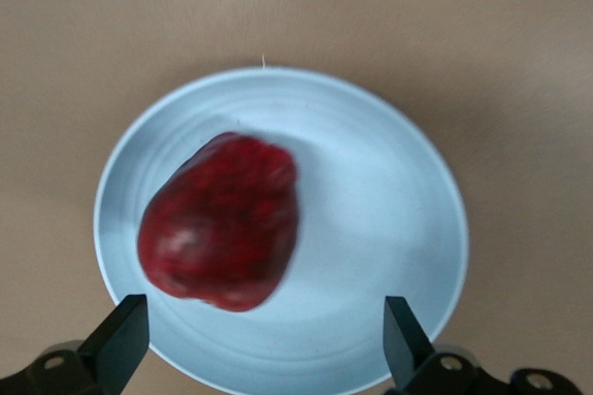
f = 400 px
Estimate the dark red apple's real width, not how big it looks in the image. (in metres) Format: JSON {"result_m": 0.075}
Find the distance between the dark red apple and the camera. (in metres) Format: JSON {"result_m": 0.177}
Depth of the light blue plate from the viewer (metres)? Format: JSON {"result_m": 0.216}
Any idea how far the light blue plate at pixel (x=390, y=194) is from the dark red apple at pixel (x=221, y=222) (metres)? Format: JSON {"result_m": 0.094}
